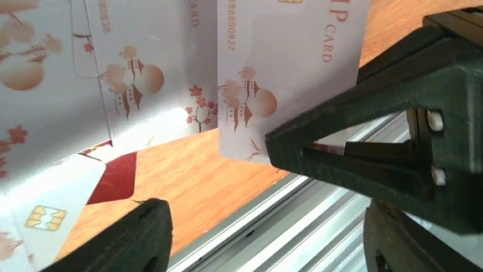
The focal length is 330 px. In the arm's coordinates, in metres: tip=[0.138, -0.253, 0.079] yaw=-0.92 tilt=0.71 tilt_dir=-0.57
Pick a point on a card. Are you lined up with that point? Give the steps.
Card: pixel (293, 9)
Going straight down, the gripper lands at: (170, 147)
Gap right in the image ≈ 0.029 m
Gap up in the image ≈ 0.060 m
Image right, in the arm's axes = (cos(yaw), sin(yaw)) = (cos(-0.92), sin(-0.92)) = (0.606, -0.796)
Image up, in the arm's axes = (-sin(yaw), cos(yaw)) = (0.796, 0.606)
Move = gap right * image right + gap up * image up = 0.029 * (0.606, -0.796) + 0.060 * (0.796, 0.606) = (0.065, 0.013) m
Target = tip + move = (0.138, -0.253) + (0.065, 0.013) = (0.203, -0.240) m
Distance to move = sqrt(0.065^2 + 0.013^2) = 0.066 m
Lined up (within 0.02 m)? 0.066 >= 0.02, so no
